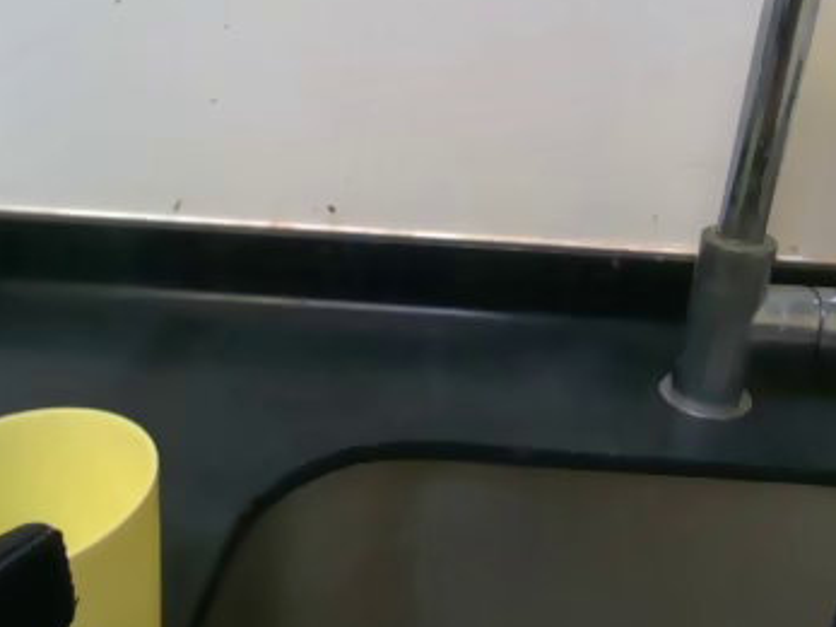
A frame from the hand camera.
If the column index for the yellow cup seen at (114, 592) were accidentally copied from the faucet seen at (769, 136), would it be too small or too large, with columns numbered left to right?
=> Too large
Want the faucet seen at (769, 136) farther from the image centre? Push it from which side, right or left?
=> Left
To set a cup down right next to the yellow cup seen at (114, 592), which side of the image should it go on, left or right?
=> Left
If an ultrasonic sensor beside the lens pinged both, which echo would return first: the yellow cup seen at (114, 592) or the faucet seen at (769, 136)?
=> The yellow cup
